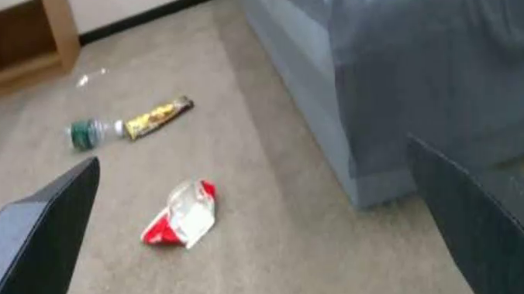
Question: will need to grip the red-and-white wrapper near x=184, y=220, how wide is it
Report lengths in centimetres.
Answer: That'd be about 8.5 cm.

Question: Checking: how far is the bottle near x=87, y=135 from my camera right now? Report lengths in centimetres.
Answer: Maybe 109.4 cm.

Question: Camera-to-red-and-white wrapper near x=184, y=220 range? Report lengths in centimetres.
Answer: About 73.7 cm.

